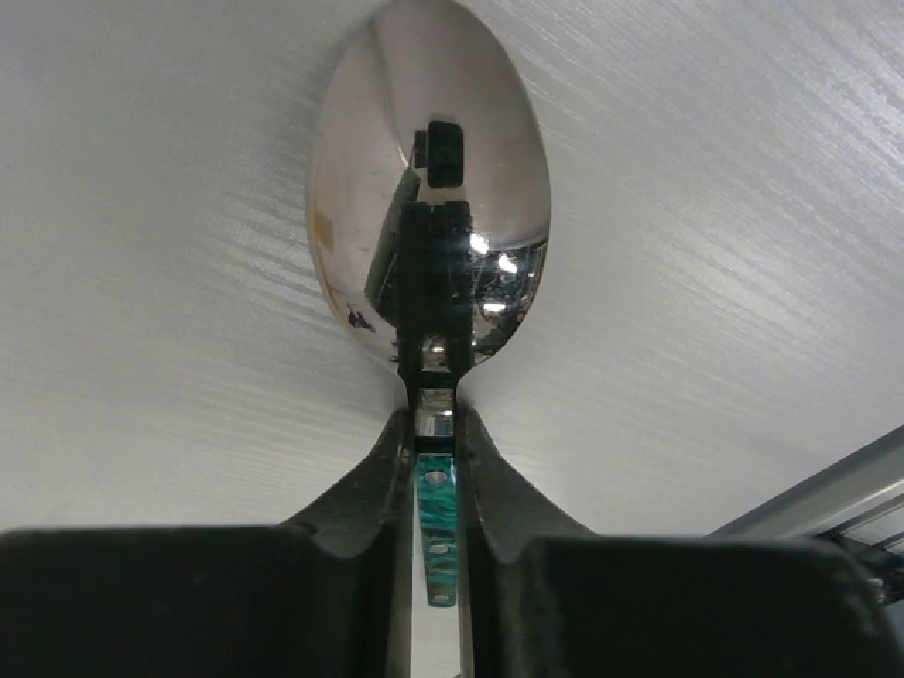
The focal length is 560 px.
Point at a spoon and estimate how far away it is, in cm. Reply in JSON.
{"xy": [428, 177], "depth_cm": 9.2}
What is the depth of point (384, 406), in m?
0.146
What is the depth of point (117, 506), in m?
0.171
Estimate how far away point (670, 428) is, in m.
0.161
